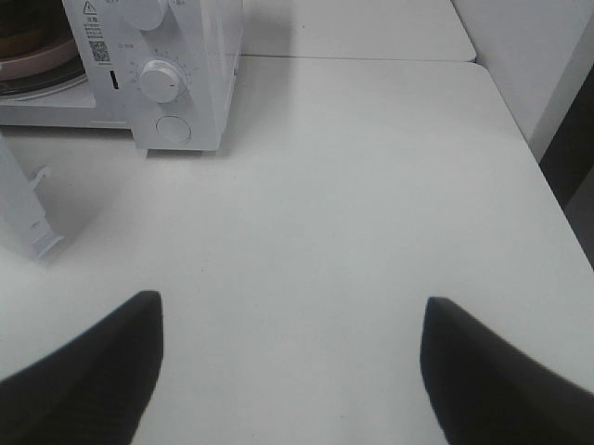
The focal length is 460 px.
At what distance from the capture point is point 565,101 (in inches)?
20.83

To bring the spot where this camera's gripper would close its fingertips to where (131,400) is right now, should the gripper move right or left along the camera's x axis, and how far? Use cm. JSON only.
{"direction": "left", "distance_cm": 3.5}

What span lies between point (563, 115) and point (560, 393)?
21.64 inches

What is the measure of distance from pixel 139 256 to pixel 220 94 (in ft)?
0.637

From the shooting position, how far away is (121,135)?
56.5 centimetres

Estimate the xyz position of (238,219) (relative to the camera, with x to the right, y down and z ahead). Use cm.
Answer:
(-6.1, 1.4, 47.7)

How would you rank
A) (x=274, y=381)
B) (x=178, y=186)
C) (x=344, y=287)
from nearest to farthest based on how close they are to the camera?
1. (x=274, y=381)
2. (x=344, y=287)
3. (x=178, y=186)

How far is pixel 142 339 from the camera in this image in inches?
3.97

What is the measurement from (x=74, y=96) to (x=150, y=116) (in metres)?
0.113

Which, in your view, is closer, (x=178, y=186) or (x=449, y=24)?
(x=178, y=186)

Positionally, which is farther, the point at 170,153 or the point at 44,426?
the point at 170,153

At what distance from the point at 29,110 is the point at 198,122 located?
19.9 cm

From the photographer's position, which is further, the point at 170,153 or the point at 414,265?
the point at 170,153

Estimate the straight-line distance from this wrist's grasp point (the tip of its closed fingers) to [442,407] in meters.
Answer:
0.039

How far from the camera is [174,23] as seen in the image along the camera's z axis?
41.4 centimetres

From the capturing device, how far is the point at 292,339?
0.386 m

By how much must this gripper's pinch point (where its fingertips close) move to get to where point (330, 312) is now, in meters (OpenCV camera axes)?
(0.029, 0.063, 0.284)

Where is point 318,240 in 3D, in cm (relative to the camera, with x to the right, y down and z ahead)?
(2.1, 3.5, 46.0)

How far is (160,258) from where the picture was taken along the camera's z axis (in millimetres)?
441

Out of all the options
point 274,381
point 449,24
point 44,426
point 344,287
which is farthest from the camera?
point 449,24

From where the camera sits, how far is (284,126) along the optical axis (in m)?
0.587

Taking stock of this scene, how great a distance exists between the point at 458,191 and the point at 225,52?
0.308m

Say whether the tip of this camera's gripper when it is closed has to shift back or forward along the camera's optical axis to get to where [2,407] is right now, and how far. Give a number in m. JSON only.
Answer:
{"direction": "back", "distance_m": 0.053}

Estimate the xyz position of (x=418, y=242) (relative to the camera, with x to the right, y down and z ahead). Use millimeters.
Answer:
(120, 37, 462)

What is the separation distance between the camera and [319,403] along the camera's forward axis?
1.153 ft

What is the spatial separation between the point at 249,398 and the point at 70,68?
0.442 m

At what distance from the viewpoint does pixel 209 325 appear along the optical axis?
394 mm
